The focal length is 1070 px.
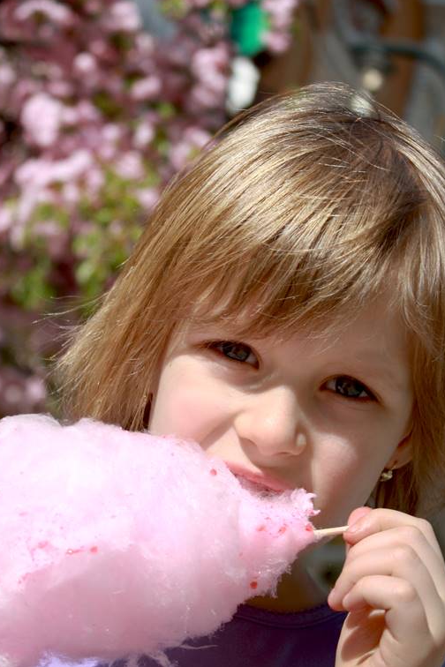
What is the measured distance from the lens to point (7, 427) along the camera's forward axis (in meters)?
1.33

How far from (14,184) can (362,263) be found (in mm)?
4092

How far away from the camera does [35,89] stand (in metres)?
5.19

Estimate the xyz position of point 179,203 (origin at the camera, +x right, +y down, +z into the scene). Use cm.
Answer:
(-6, -20, 161)

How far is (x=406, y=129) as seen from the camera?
170cm

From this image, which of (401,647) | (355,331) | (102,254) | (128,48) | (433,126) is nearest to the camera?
(401,647)

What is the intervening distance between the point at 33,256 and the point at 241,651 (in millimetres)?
3897

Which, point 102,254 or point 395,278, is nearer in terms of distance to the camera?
point 395,278

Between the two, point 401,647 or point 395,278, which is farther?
point 395,278

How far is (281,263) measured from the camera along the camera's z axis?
140cm

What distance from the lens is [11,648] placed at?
3.91ft

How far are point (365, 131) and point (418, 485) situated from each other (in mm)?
581

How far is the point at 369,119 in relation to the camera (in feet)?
5.43

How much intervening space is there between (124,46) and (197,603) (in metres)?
4.59

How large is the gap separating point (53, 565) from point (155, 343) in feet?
1.48

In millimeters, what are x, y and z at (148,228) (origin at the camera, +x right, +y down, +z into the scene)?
(-118, -167, 1699)

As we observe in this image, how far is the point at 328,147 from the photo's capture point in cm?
153

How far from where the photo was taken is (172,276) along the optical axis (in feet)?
5.05

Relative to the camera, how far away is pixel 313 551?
151 centimetres

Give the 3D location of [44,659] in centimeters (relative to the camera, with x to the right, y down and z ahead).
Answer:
(-21, 38, 125)

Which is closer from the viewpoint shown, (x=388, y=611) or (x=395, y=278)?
(x=388, y=611)

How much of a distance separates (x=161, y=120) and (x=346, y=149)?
393cm

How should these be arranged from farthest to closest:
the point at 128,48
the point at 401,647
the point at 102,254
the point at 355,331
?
1. the point at 128,48
2. the point at 102,254
3. the point at 355,331
4. the point at 401,647
